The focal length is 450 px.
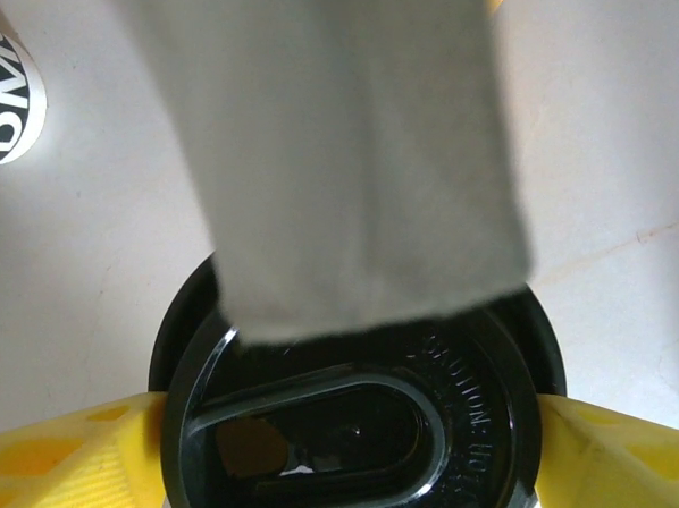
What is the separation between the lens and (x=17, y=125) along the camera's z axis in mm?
188

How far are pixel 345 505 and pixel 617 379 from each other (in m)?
0.17

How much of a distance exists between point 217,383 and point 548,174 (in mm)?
163

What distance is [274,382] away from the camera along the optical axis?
86 millimetres

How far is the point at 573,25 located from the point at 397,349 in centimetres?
16.8

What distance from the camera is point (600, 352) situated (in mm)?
198

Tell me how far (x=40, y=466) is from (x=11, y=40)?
20.1 cm

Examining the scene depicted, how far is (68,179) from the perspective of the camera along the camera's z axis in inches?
8.10

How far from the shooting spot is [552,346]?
0.09m

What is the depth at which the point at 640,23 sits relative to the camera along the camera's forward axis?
0.18 metres

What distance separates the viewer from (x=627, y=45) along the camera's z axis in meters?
0.18

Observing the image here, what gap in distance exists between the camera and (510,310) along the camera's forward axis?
0.307 ft

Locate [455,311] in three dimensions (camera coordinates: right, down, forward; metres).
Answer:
(0.022, 0.011, 0.085)

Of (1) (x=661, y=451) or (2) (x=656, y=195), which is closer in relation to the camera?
(1) (x=661, y=451)

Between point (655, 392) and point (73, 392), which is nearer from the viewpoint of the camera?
point (655, 392)

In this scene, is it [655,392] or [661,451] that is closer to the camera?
[661,451]

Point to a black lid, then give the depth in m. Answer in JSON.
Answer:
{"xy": [360, 428], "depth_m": 0.089}

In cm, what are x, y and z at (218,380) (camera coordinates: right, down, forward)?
(-2.4, 2.5, 8.8)
